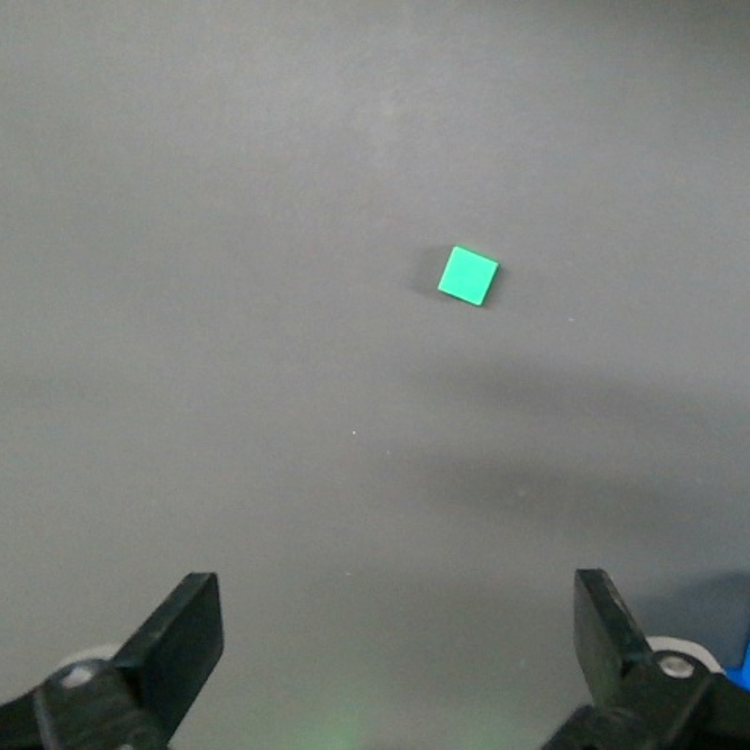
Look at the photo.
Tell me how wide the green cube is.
Approximately 38 millimetres.
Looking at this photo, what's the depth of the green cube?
Approximately 478 millimetres.
